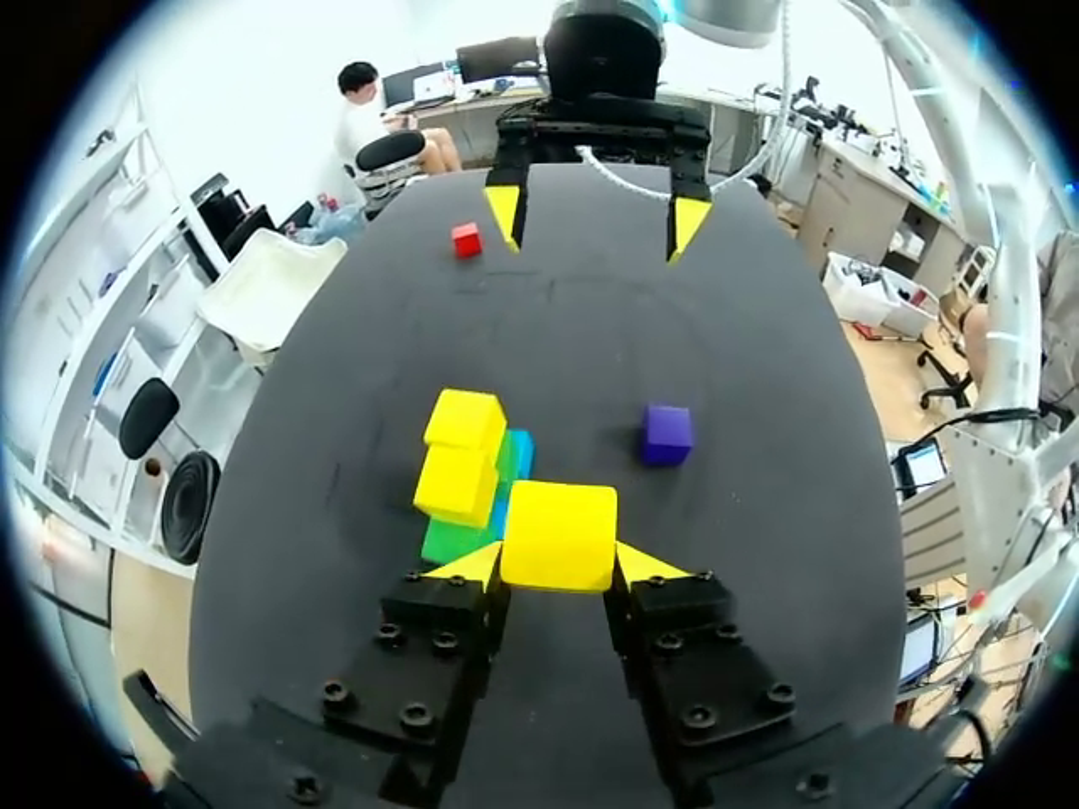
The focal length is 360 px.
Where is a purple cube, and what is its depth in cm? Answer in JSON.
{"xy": [666, 433], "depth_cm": 22.6}
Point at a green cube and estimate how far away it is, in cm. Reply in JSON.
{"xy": [450, 540], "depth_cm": 16.9}
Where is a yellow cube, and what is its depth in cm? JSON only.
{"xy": [560, 535], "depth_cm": 9.3}
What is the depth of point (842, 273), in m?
1.199
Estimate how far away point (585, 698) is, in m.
0.168
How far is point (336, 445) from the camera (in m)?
0.274
